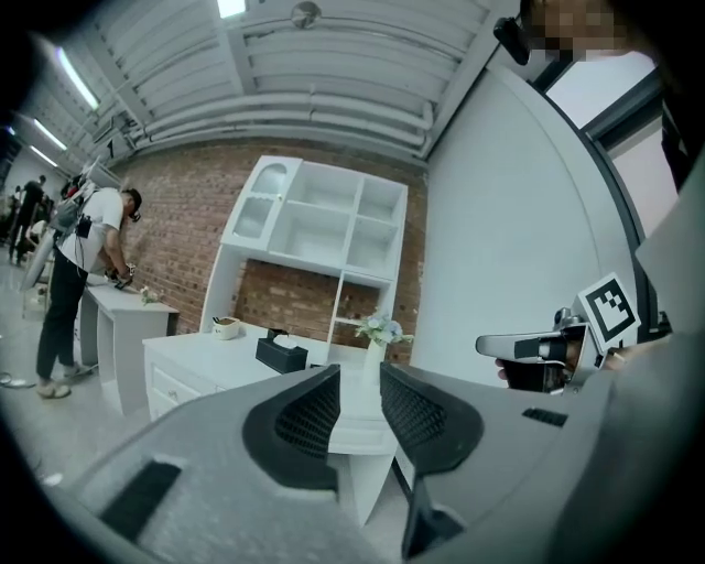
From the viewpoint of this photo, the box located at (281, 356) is 0.59 m away.
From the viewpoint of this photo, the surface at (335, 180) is 1.01 m away.
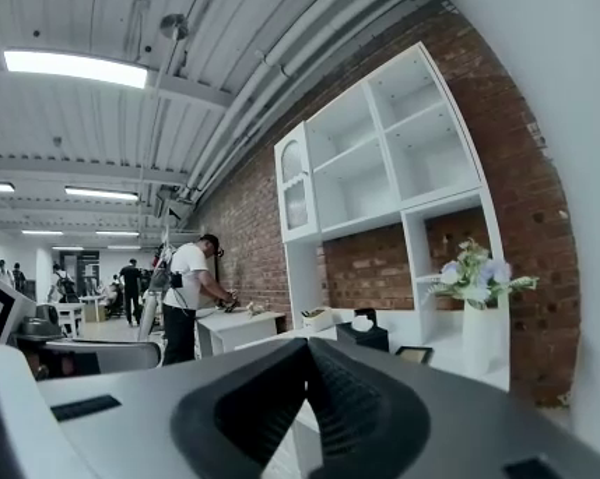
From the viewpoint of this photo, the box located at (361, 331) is 0.69 m away.
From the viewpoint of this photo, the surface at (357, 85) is 0.83 m away.
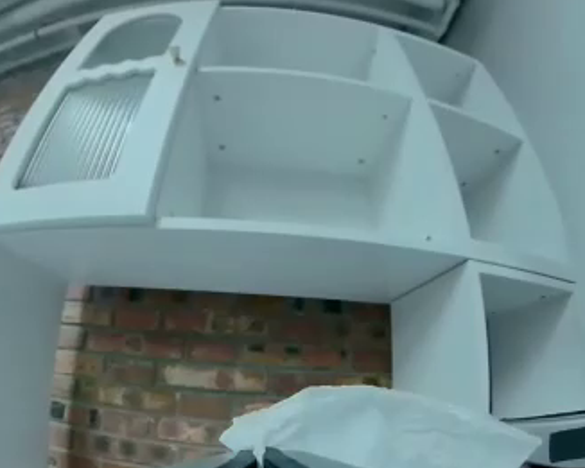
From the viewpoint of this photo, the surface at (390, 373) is 0.53 m away.
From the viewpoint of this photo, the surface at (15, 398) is 0.24 m away.
